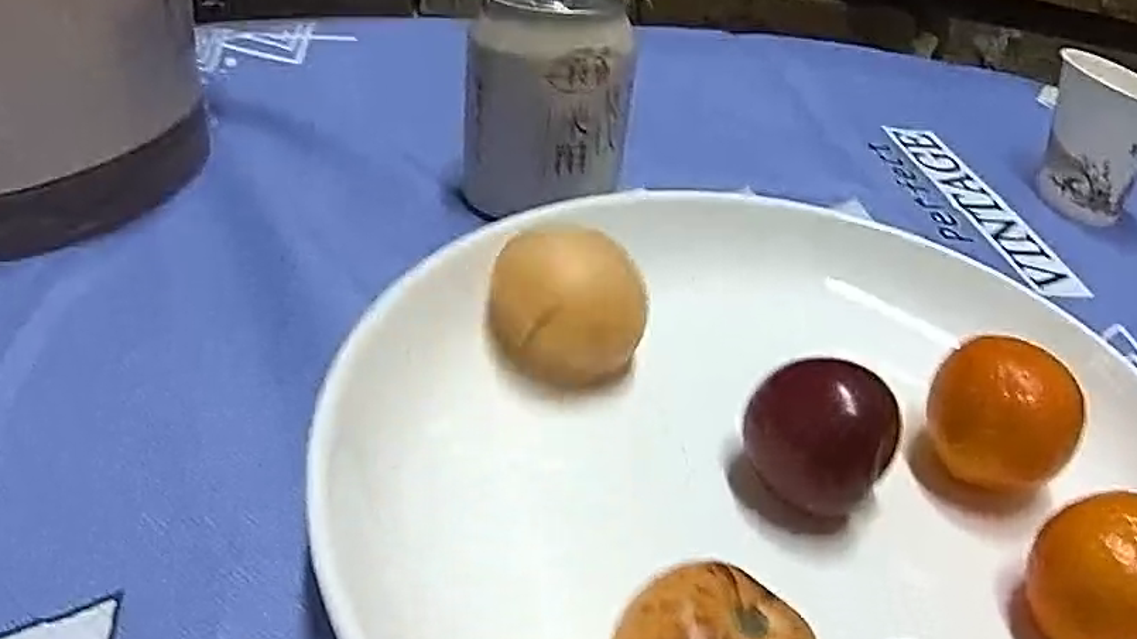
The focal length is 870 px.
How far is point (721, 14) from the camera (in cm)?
122.3
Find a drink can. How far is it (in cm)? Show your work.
Location: (548, 116)
Opposite edges: (465, 95), (630, 104)
Size in the image = sqrt((630 - 465)**2 + (104 - 95)**2) = 165 px
Actual size ~ 6.2 cm
Distance = focal length * actual size / size in the image = 870 * 6.2 / 165 = 32.7 cm
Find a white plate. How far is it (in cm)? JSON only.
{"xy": [447, 540], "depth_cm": 19.7}
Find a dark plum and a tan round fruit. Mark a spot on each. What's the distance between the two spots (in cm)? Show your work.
Dark plum: pixel (821, 434), depth ~ 20.4 cm
Tan round fruit: pixel (567, 307), depth ~ 23.6 cm
Offset in the image plane ~ 7.1 cm
Depth offset = 23.6 - 20.4 = 3.2 cm
Distance = sqrt(offset in the image plane**2 + depth offset**2) = sqrt(7.1**2 + 3.2**2) = 7.8 cm
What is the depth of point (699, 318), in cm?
28.1
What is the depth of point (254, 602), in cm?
19.4
